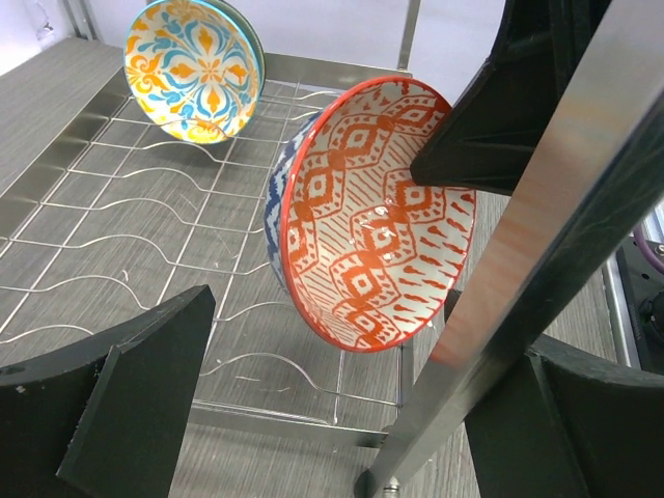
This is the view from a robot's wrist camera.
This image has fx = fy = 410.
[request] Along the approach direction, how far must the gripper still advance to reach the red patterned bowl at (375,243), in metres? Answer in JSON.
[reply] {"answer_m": 0.061}
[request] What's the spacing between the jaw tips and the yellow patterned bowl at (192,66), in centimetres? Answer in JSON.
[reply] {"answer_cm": 33.9}
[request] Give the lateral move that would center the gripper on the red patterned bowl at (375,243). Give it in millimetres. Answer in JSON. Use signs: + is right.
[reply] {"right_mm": 25}
